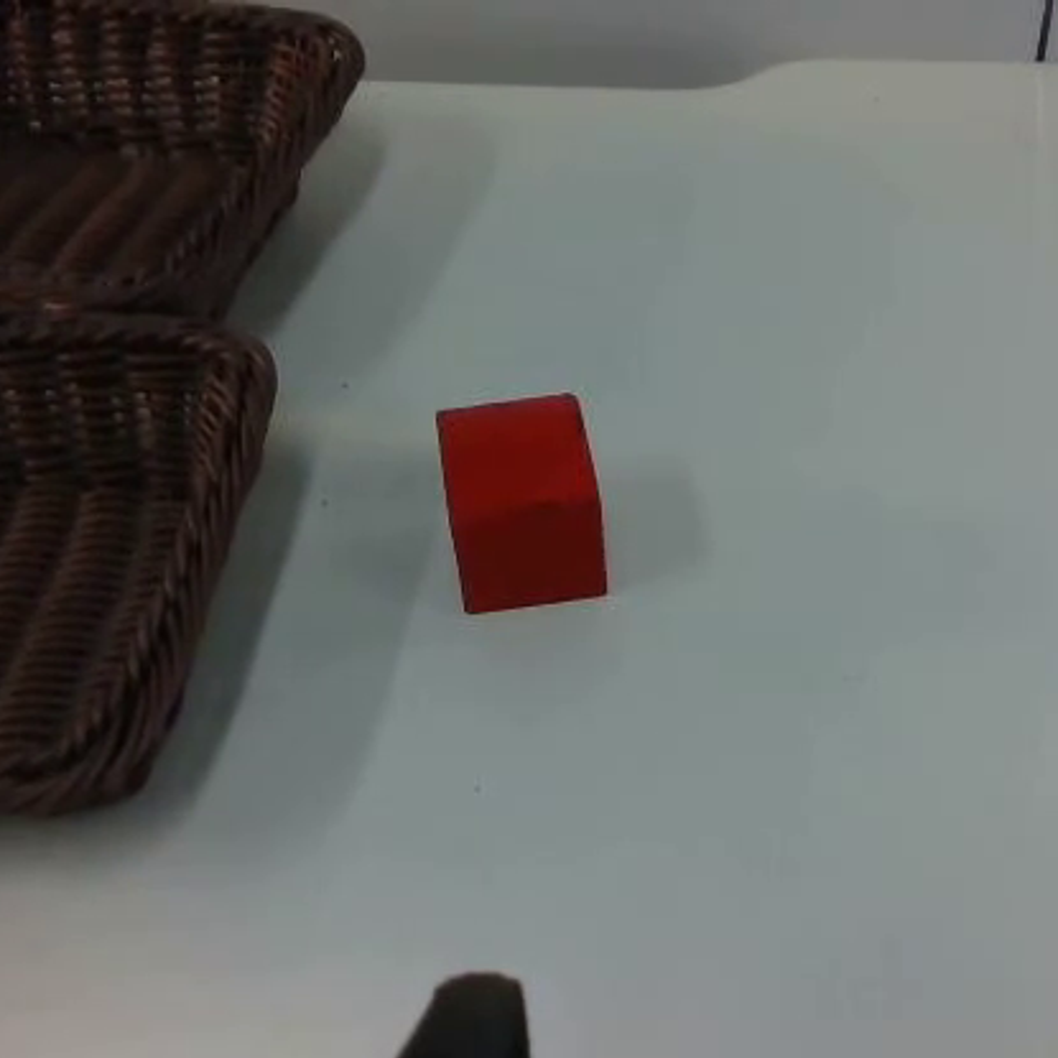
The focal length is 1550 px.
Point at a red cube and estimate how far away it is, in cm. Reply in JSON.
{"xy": [523, 500], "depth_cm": 47.8}
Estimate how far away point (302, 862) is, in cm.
45.7
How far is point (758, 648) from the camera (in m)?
0.499
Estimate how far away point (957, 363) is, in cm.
58.4
